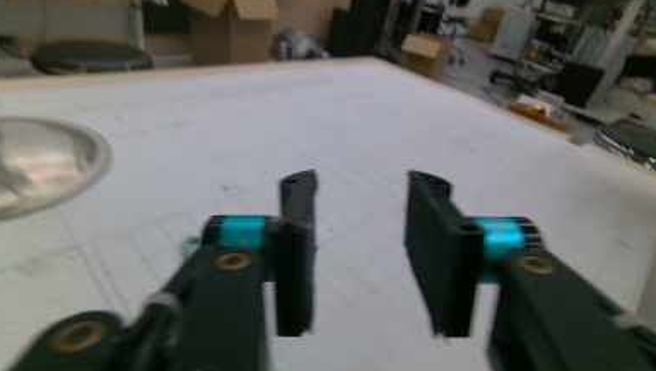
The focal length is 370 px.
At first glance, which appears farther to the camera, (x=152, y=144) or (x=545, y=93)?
(x=545, y=93)

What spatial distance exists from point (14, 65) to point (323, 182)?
2458 millimetres

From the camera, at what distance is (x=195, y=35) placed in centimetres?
245.2

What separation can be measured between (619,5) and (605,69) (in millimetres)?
648

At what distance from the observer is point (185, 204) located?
266 millimetres

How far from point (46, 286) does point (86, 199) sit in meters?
0.077

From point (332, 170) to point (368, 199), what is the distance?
5.0 cm

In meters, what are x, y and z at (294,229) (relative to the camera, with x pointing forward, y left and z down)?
(0.076, 0.007, 0.009)

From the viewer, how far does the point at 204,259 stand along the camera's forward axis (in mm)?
69

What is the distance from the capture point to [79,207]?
24.3cm

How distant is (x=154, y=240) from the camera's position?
0.231m

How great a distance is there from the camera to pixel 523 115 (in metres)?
2.733

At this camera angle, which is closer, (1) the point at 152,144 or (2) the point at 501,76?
(1) the point at 152,144

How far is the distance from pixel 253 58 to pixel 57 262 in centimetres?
230.5

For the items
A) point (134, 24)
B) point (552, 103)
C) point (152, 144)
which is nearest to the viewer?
point (152, 144)

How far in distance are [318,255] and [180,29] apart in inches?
108.47

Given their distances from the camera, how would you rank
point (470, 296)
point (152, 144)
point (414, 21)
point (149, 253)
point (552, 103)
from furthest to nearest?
point (414, 21) > point (552, 103) > point (152, 144) > point (149, 253) > point (470, 296)

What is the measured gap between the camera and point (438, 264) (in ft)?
0.266

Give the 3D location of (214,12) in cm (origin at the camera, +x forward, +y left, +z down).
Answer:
(210.4, 65.0, -98.7)

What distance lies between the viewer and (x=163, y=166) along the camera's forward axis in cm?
30.1

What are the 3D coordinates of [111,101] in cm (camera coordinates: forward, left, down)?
(38.4, 22.6, -8.7)

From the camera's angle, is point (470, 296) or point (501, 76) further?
point (501, 76)

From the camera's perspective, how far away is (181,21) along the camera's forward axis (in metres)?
2.525
